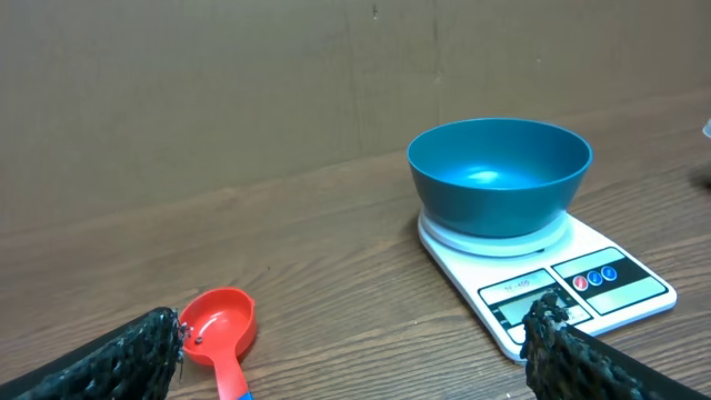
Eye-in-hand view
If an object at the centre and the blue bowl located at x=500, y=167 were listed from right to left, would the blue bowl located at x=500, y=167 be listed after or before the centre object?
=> before
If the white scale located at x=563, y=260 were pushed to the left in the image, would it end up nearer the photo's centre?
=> yes
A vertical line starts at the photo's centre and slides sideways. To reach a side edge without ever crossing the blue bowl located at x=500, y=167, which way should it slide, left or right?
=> left
